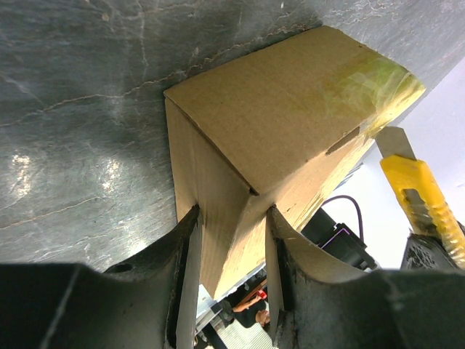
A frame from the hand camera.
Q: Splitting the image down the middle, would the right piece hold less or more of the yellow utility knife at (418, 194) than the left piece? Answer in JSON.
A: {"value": "more"}
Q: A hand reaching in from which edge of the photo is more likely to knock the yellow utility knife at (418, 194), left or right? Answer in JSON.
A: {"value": "right"}
